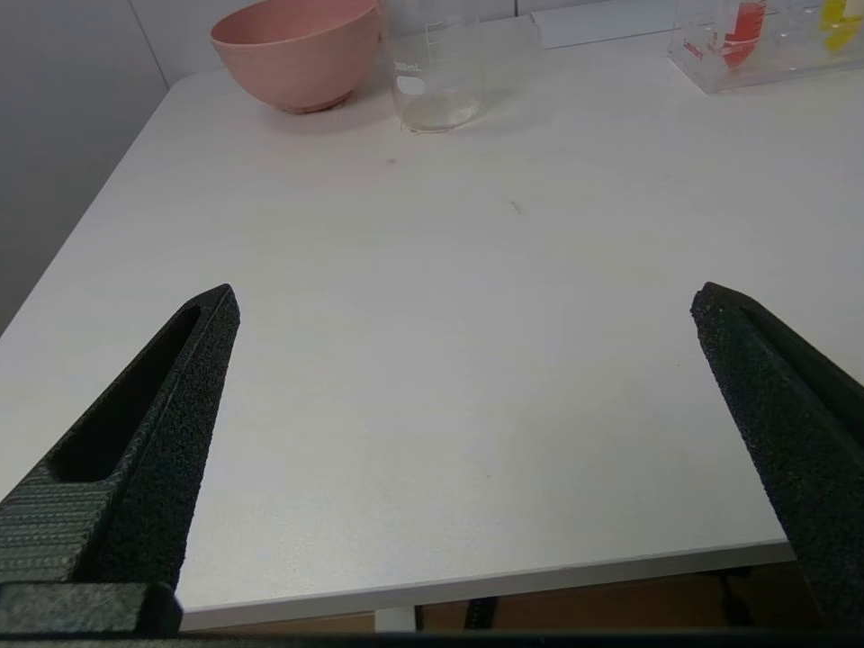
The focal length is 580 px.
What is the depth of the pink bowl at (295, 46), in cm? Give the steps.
True span ≈ 12.6 cm
Opposite edges: (220, 56), (375, 56)
Span in pixels = 375 - 220 = 155 px
Distance = focal length · true span / span in pixels = 580 · 12.6 / 155 = 47.1 cm
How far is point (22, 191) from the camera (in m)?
0.724
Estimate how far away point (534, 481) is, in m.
0.233
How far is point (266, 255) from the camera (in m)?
0.367
